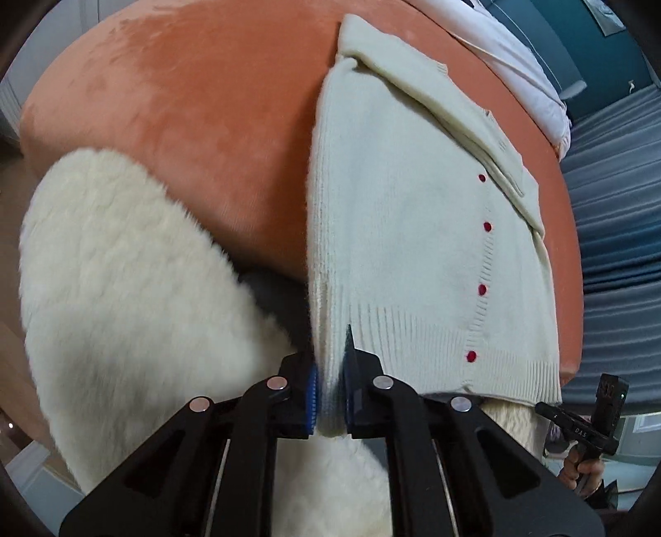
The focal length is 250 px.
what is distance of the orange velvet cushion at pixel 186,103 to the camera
14.8 centimeters

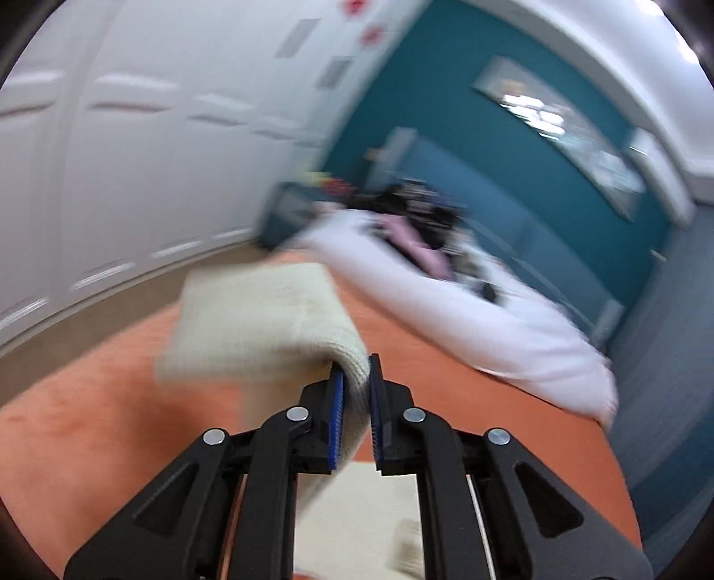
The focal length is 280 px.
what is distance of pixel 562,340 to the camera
86.9 centimeters

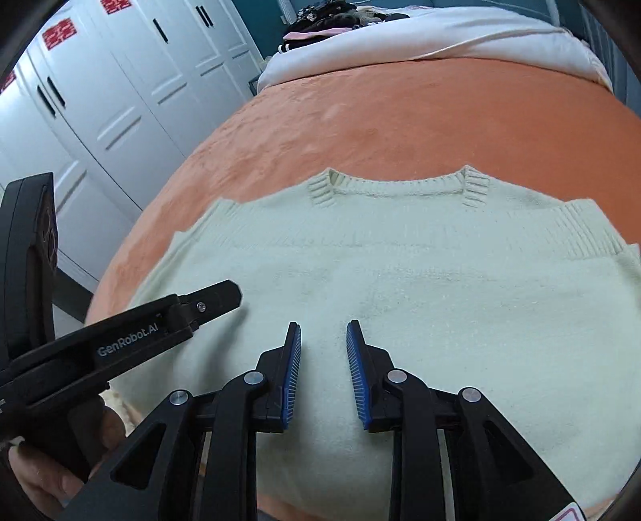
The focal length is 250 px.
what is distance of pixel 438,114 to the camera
31.1 centimeters

